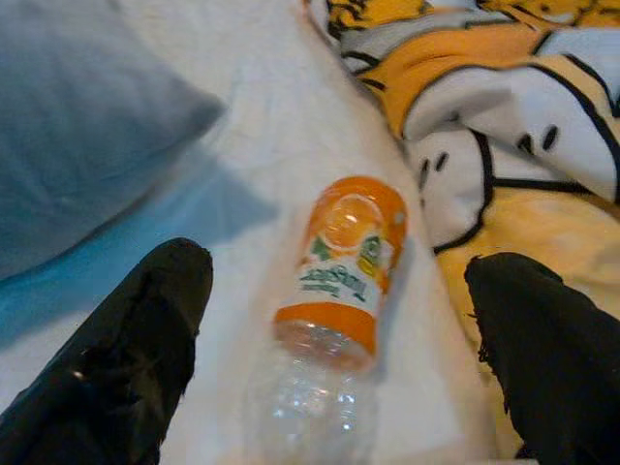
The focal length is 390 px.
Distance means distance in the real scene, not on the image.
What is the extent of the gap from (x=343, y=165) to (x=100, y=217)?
0.18 m

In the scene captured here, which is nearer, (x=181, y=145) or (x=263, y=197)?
(x=181, y=145)

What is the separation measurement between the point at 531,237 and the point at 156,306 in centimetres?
18.7

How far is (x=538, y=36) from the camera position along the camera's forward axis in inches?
10.39

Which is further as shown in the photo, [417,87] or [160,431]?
[417,87]

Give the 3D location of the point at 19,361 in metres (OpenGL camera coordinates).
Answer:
(-0.164, -0.073, -0.223)

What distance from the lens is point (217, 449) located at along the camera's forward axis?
19.0 centimetres

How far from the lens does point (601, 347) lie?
64mm

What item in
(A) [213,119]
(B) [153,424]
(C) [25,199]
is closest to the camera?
(B) [153,424]

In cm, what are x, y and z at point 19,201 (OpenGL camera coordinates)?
(-13.1, 1.3, -17.7)

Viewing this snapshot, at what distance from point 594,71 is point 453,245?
0.12 meters

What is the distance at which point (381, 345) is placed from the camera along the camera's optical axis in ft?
0.71

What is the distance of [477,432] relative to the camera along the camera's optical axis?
187 millimetres

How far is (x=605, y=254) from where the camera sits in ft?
0.61

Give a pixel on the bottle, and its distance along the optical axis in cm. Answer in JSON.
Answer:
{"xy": [333, 262], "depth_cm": 20.1}

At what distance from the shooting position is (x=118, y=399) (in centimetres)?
6.1

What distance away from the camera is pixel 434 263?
0.24 m

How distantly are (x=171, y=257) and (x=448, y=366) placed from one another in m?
0.17
